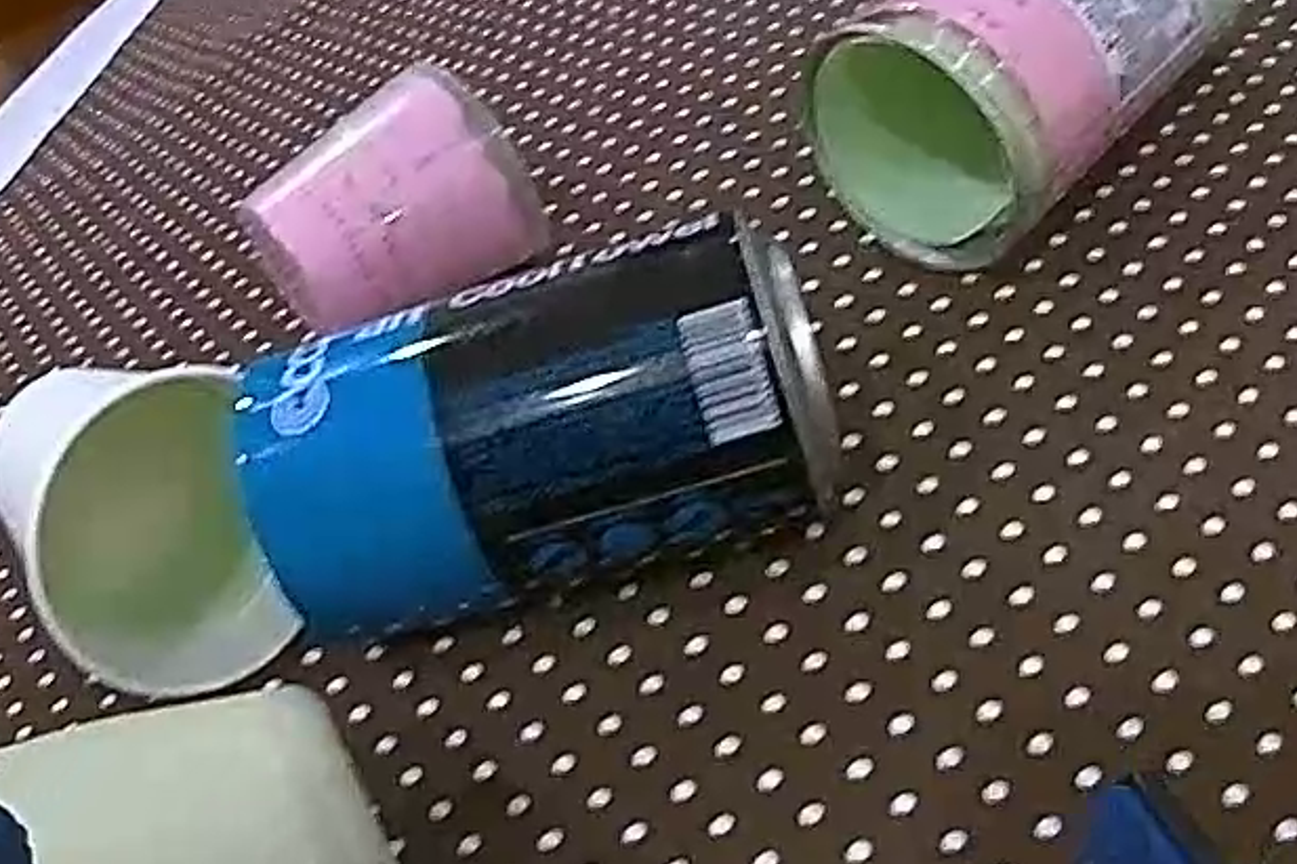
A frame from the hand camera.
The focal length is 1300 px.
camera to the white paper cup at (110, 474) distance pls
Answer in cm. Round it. 27 centimetres.
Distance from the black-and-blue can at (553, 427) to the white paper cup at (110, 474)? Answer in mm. Looks like 99 millimetres.
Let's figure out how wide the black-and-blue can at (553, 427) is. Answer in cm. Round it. It measures about 6 centimetres.
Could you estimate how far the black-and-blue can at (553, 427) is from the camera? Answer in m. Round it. The black-and-blue can at (553, 427) sits about 0.24 metres away.
